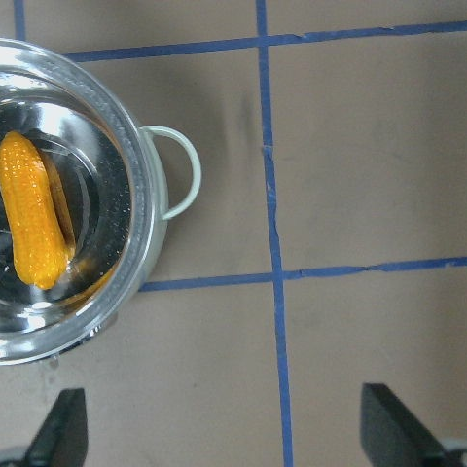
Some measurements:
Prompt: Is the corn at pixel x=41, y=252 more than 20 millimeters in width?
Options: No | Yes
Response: Yes

